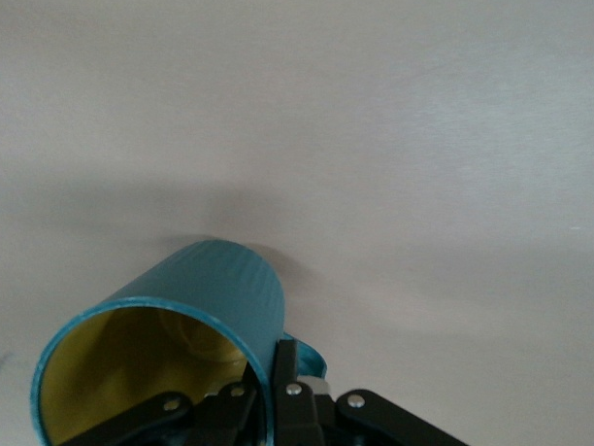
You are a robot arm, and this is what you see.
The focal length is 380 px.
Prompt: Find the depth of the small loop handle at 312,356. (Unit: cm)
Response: 19.9 centimetres

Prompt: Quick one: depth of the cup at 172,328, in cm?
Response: 21.0 centimetres

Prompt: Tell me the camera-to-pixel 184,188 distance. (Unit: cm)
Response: 22.9 centimetres

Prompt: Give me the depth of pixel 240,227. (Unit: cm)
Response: 23.2 centimetres

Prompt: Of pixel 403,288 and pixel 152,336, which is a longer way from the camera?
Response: pixel 403,288

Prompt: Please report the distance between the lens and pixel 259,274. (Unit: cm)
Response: 19.7 centimetres

